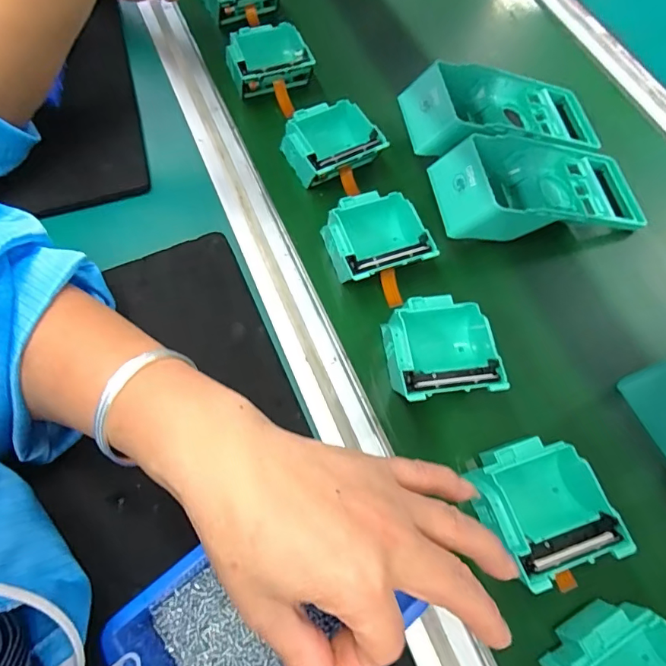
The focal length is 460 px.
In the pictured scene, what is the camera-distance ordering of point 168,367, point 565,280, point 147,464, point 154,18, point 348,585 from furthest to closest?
1. point 154,18
2. point 565,280
3. point 168,367
4. point 147,464
5. point 348,585

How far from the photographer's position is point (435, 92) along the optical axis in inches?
15.99

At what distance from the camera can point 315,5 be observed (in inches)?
21.35

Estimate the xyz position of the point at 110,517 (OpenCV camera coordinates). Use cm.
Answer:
(-14.4, 11.9, 29.5)

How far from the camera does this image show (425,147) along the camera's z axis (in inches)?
16.28

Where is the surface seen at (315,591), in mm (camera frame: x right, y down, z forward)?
(-7, 106, 189)

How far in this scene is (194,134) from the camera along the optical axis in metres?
0.436

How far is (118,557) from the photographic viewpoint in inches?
11.07

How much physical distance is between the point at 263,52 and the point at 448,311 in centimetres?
33.0

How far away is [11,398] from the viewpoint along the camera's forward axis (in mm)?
244

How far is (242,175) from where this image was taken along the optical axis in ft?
1.376

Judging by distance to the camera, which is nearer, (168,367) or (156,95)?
(168,367)

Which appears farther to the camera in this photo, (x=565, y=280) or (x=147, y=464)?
(x=565, y=280)

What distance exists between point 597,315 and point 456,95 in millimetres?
248

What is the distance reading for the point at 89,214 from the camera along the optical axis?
39.9 cm

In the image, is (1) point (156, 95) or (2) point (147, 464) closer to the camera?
(2) point (147, 464)

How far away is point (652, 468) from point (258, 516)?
31.3cm

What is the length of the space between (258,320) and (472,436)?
18.4 cm

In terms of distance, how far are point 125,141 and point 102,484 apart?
298 millimetres

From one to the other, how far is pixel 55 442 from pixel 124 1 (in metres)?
0.418

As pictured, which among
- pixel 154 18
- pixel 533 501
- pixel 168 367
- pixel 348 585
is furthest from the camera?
pixel 154 18

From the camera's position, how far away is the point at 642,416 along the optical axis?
331mm

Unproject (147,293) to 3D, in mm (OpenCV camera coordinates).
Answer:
(-148, -32, 362)
